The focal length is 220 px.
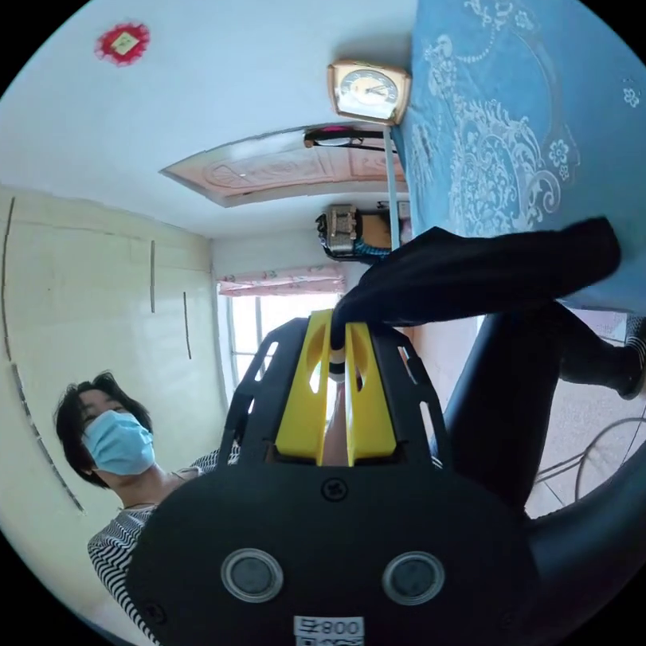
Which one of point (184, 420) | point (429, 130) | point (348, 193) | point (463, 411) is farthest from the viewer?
point (184, 420)

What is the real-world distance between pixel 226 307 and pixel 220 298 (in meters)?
0.221

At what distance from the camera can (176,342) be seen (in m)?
3.109

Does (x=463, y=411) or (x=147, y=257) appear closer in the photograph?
(x=463, y=411)

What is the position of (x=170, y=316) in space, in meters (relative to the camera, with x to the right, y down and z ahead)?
(-2.341, -0.084, 2.991)

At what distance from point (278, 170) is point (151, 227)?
6.949 feet

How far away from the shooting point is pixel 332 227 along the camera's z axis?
2.448 meters

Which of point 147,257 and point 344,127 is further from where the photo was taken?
point 147,257

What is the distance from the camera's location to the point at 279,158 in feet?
5.110

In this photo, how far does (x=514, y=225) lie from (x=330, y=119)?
4.371 feet

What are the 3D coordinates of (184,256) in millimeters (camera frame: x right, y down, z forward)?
(-2272, -1053, 3159)

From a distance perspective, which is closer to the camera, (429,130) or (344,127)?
(429,130)

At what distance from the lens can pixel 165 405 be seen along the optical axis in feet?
9.237

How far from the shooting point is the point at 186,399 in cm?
325.2

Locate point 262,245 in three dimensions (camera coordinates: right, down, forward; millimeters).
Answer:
(-1012, -1265, 3486)

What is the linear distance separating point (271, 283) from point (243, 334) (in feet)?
3.876

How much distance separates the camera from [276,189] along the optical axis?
2228mm

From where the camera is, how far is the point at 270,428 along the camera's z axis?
6.5 cm

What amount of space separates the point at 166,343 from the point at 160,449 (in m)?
1.660

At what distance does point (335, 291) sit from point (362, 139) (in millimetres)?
2332

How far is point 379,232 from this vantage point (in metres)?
2.489

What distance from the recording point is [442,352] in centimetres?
199.1

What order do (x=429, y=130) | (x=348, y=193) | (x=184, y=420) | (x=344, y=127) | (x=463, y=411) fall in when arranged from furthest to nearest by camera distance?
(x=184, y=420) > (x=348, y=193) > (x=344, y=127) > (x=429, y=130) > (x=463, y=411)
